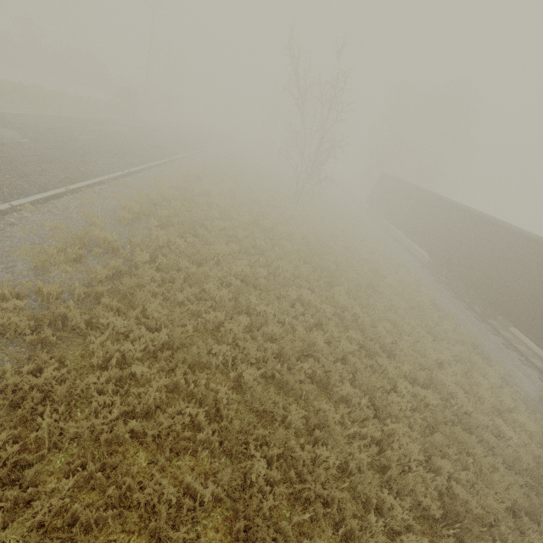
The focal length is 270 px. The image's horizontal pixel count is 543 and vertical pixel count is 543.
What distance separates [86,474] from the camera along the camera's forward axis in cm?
377

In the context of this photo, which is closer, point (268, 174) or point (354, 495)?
point (354, 495)

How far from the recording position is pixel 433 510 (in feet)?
16.7

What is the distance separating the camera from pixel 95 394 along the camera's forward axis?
4.59 meters

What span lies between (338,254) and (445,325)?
631cm

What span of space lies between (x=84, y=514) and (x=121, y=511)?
1.62ft

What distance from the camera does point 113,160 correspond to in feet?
47.3

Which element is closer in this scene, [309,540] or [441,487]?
[309,540]

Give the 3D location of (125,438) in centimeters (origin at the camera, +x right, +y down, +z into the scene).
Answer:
(-232, 265, 432)

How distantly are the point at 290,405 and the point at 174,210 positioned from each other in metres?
9.42

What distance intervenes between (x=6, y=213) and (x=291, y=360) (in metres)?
8.97

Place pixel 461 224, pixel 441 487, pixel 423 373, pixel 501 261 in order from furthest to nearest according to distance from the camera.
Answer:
pixel 461 224 → pixel 501 261 → pixel 423 373 → pixel 441 487

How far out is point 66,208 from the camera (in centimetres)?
926

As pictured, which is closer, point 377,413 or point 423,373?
point 377,413

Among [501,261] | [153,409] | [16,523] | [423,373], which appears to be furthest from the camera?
[501,261]

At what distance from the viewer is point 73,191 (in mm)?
10234

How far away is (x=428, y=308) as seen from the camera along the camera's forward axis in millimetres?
14625

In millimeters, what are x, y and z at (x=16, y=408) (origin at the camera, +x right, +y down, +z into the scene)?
(-4006, 2153, 4266)

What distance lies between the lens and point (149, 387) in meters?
5.14

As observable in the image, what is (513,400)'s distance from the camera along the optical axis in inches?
393

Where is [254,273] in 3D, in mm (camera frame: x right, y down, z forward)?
(-683, 83, 10664)
